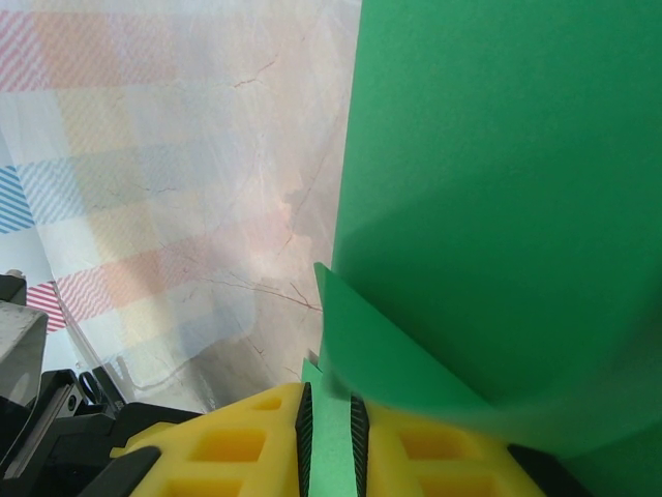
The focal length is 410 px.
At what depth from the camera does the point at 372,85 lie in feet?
0.22

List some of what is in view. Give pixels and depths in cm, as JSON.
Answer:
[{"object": "paper", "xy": [497, 186], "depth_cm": 5.6}]

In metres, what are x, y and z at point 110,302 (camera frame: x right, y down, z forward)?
(-0.160, 0.039, 0.298)

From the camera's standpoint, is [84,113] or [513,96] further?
[84,113]

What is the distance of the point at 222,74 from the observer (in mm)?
97

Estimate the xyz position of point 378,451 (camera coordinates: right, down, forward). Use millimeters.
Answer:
(8, 31, 61)

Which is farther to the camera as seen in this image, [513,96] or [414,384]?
[414,384]

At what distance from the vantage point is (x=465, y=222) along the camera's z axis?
6.1 centimetres

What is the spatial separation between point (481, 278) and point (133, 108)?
13.7cm

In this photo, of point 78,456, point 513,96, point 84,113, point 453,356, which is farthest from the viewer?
point 84,113

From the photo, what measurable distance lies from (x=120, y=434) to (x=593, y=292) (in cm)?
14.5

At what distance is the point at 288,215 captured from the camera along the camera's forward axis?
9.5 cm

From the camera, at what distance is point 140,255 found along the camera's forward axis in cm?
20.0

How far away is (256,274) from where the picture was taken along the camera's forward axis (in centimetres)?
11.6

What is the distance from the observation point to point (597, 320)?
0.05 m

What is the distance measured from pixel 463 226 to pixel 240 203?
66 millimetres

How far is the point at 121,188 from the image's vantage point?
188 millimetres

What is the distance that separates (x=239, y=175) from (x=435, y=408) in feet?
0.24
